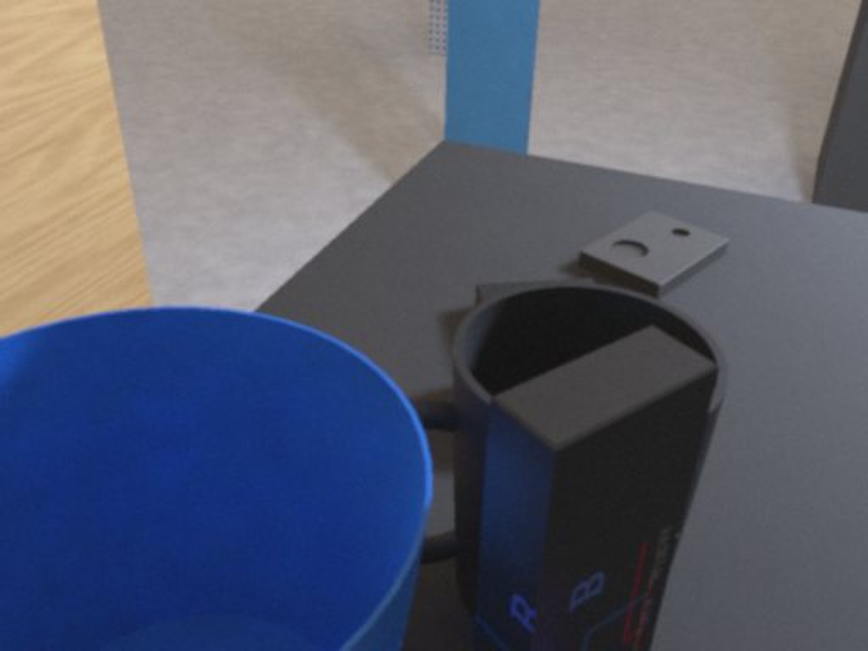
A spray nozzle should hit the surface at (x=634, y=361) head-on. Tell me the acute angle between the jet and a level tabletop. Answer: 90°.
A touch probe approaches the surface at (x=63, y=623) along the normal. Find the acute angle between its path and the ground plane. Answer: 8°.
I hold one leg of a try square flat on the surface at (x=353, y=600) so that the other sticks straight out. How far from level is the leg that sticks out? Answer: 8°.
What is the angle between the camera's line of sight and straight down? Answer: 56°.
